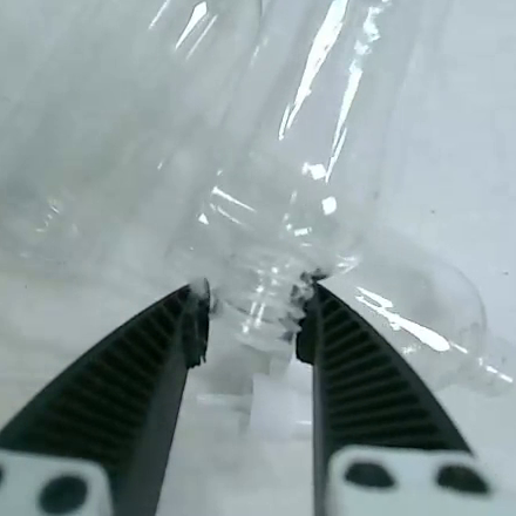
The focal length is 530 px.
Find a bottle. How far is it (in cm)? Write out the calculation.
Position in the image: (150, 53)
Endpoints: (48, 57), (175, 136)
Size in pixels = sqrt((175 - 48)**2 + (136 - 57)**2) = 150 px
True size ~ 4.7 cm
Distance from the camera = focal length * true size / size in pixels = 530 * 4.7 / 150 = 16.6 cm
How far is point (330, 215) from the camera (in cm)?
17.2
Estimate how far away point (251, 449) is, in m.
0.201
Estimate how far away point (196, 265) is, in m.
0.178
